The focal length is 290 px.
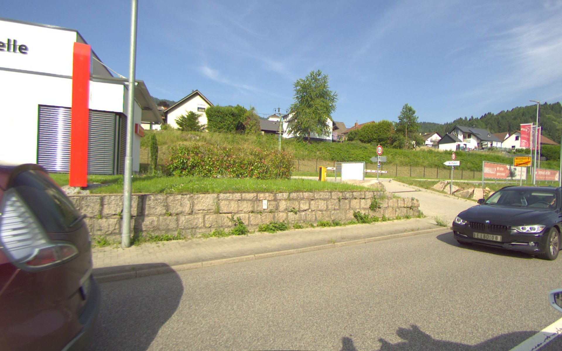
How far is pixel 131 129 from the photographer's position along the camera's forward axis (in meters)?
12.6

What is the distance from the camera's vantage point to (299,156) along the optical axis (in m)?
49.9

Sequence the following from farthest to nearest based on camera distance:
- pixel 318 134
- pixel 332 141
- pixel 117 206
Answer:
pixel 318 134, pixel 332 141, pixel 117 206

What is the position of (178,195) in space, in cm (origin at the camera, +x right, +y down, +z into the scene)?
(-228, 37, 629)

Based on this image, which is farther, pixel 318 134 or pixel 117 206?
pixel 318 134

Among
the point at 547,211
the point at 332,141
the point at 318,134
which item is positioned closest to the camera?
the point at 547,211

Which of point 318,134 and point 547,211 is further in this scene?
point 318,134

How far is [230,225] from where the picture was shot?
6.98 meters

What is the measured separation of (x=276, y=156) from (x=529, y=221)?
8328 millimetres

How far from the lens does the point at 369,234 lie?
286 inches

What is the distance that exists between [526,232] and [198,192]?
7.01 meters

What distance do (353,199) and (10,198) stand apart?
27.8ft

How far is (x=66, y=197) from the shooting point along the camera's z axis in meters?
1.67

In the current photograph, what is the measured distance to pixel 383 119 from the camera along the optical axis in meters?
73.6

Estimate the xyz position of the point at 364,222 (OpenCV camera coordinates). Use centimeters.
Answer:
(250, 132, 883)

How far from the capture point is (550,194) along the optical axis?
7.26m

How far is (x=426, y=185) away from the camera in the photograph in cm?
1820

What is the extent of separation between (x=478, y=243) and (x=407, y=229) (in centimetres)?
168

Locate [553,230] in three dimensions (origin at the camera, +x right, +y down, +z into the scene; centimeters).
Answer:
(558, 104, 595)

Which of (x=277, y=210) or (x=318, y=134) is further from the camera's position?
(x=318, y=134)

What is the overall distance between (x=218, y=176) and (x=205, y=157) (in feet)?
6.28

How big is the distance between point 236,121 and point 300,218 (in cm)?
5236

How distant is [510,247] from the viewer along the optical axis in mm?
6432
